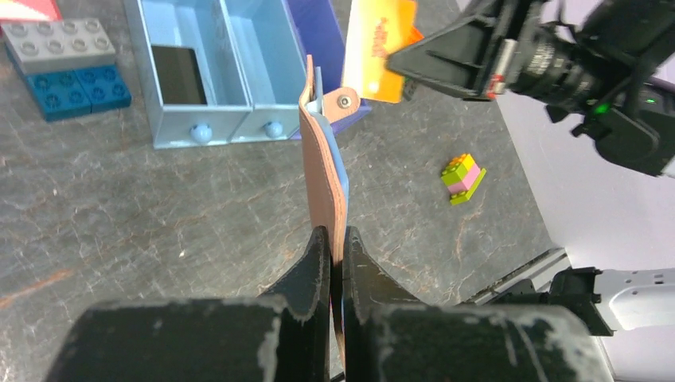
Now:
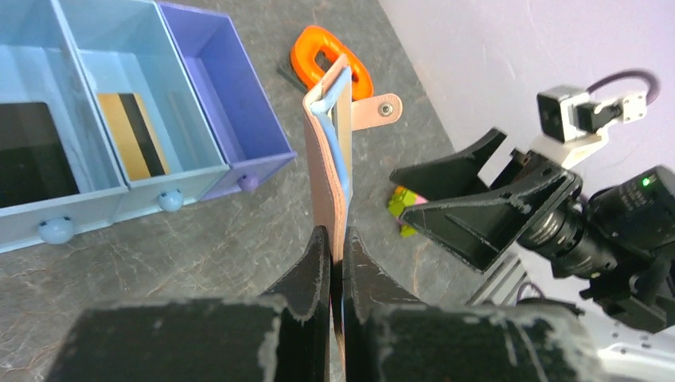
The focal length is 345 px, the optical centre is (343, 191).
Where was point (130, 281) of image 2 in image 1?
[237, 187]
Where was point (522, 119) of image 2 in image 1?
hidden
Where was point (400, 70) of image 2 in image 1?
hidden
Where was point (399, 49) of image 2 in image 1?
hidden
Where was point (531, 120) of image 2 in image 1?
hidden
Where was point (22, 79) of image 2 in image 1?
[180, 31]
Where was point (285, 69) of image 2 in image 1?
hidden
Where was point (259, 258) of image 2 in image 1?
hidden
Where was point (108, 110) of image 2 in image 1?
hidden
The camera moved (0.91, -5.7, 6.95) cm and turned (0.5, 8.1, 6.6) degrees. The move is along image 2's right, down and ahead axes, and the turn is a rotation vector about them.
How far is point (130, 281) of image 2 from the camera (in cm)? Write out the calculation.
Match in image 1: (237, 187)
Lens distortion: small
With the camera's turn undone = (237, 187) rotated by (-0.5, -8.1, -6.6) degrees = (181, 206)
Parallax in y = 206 - 281 = -75 px
Pixels from centre = 206 - 191 = 15 px
Depth = (focal length · move down - pixels from centre · move ahead) / parallax = (345 · (-5.7) - 15 · 6.95) / (-75) = (-1966.5 - 104.25) / (-75) = -2070.75 / (-75) = 27.6 cm
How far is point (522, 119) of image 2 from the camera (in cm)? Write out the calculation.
Match in image 1: hidden, so can't triangulate
Depth by eye ≈ 69.5 cm
